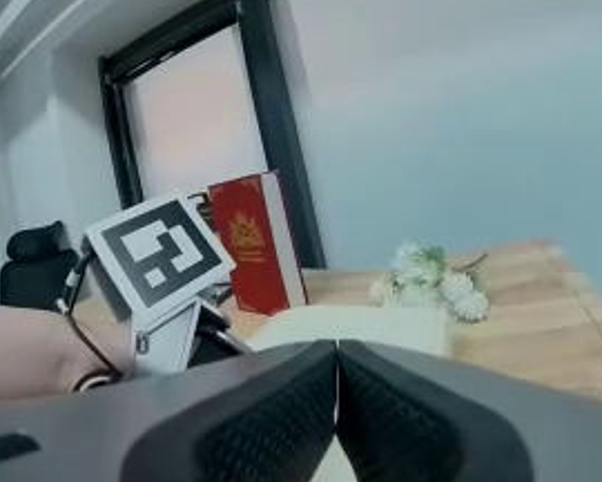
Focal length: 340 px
What's the distance to point x=513, y=177 from the camera position? Measure in millimetres. Digits only. 922
Point x=275, y=65 from point x=132, y=5, distance? Measure in millimetres. Digits only. 651
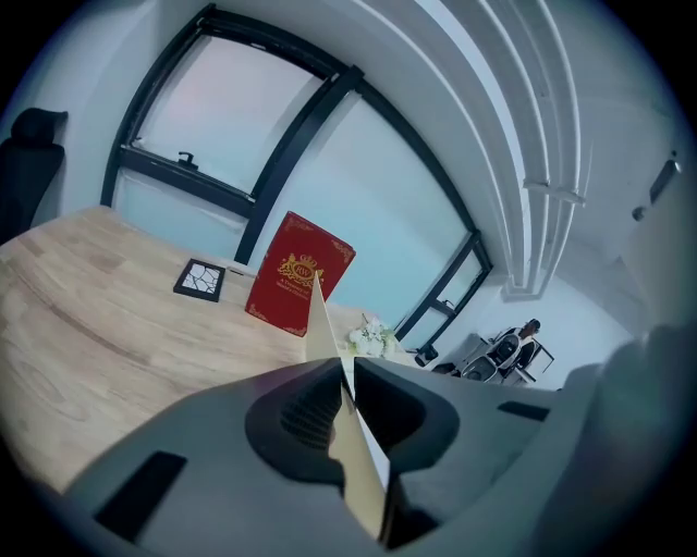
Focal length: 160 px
What's the distance to point x=395, y=274 from the camera position? Measure in millimetres. Digits only. 1336
Point x=466, y=363 from point x=395, y=274, distance? Measure in millimetres. Digits only. 2301
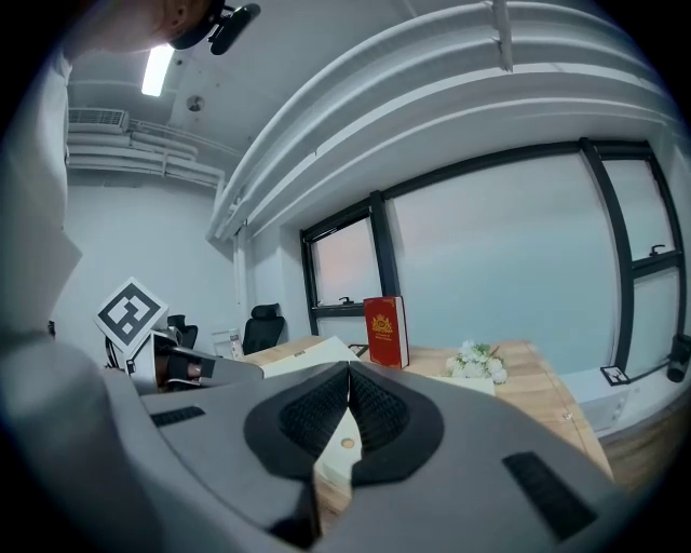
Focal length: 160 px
What's the distance to point x=241, y=174 from the camera position? Measure in millimetres. Digits only. 941
Point x=262, y=275 from point x=309, y=134, distance? Measure in millimetres. Digits only. 1480
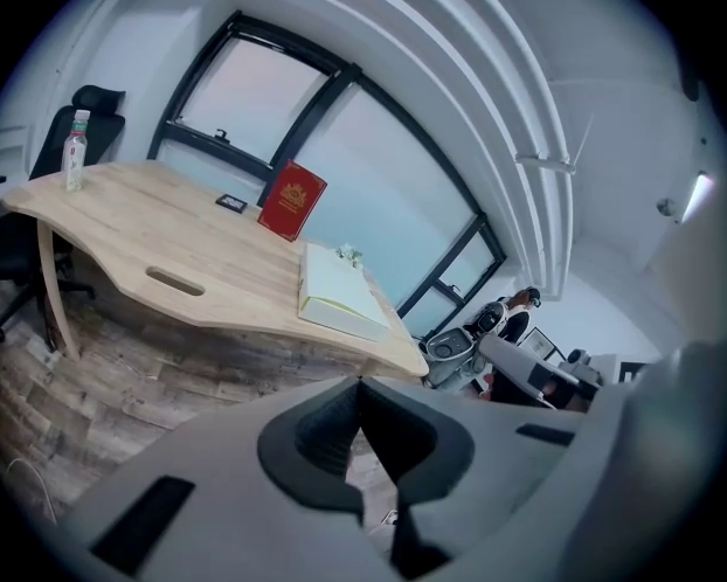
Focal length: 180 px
What's the distance to point x=412, y=326 from the camera position? Measure in millimetres. Digits only. 2312
Point x=343, y=321 from point x=330, y=235, distance? Measure in millimetres. Digits only. 1072
